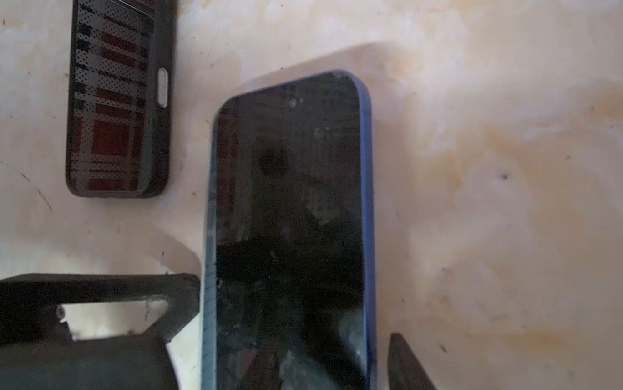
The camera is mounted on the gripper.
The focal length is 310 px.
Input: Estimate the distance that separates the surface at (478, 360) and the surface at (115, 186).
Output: 18.1 centimeters
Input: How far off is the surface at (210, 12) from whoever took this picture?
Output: 15.5 centimeters
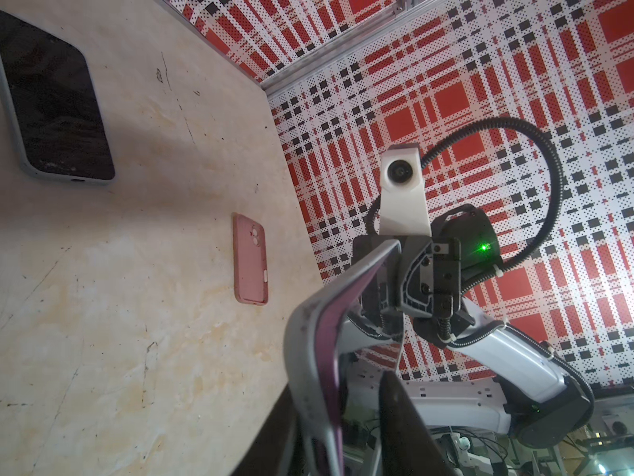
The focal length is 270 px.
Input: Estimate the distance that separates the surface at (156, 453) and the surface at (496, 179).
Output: 78.5 centimeters
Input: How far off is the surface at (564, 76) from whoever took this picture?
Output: 57.1 centimeters
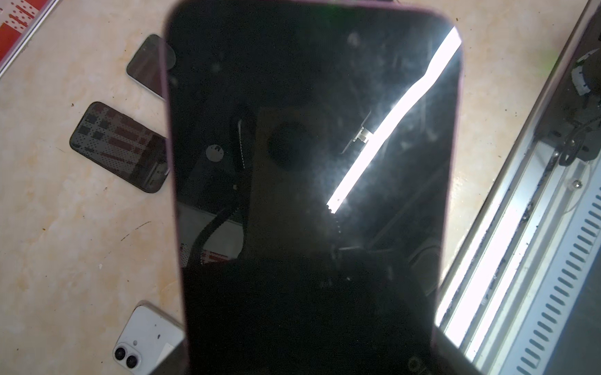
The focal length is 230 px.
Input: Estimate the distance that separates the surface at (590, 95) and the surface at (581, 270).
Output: 19.7 centimeters
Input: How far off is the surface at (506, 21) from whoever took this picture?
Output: 31.3 centimeters
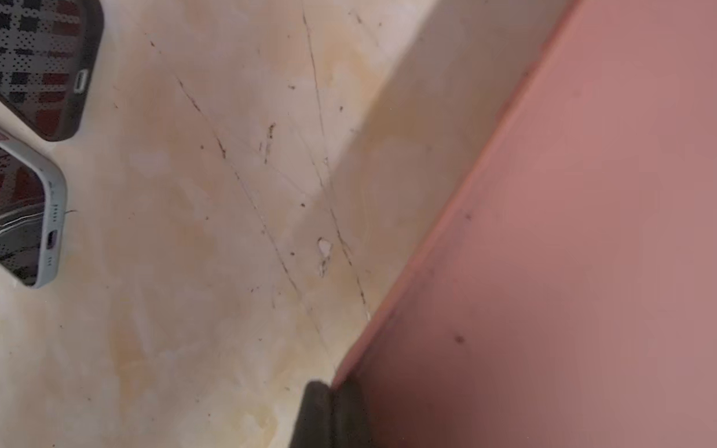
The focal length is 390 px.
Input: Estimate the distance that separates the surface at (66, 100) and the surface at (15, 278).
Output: 13.5 centimeters
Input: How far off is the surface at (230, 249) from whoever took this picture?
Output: 17.2 centimeters
